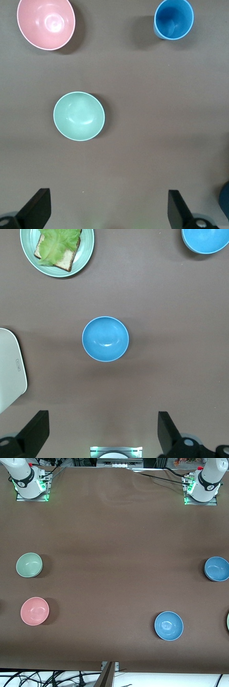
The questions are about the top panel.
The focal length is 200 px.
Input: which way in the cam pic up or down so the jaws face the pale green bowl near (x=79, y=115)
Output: Up.
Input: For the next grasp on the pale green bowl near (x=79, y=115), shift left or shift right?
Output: Left.
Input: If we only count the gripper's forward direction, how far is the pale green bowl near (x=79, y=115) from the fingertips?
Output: 43.0 cm.
